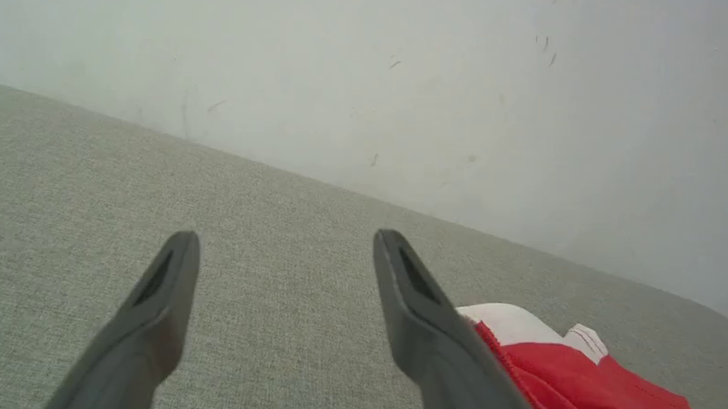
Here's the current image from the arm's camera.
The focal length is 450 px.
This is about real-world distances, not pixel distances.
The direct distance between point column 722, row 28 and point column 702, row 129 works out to 0.133 meters.
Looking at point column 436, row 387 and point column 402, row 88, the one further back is point column 402, row 88.
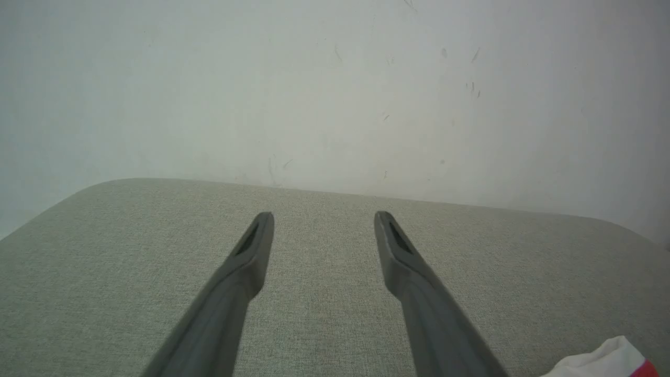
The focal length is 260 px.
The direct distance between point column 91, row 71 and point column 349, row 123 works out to 0.526 meters.
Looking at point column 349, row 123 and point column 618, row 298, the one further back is point column 349, row 123.
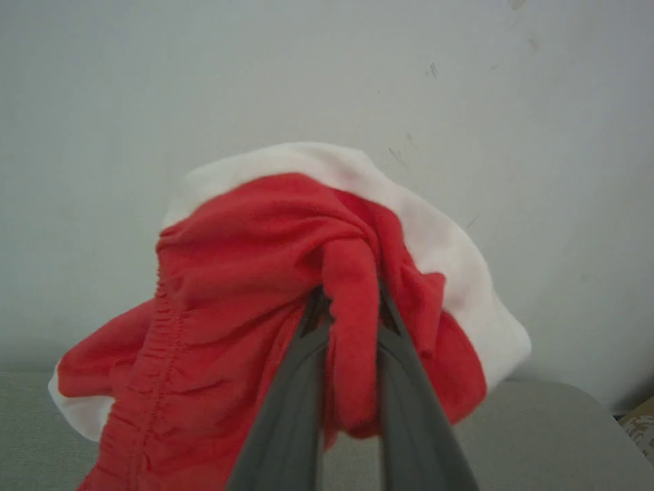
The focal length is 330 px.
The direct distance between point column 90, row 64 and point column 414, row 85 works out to 0.321 meters.
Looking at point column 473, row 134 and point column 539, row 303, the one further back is point column 539, row 303.
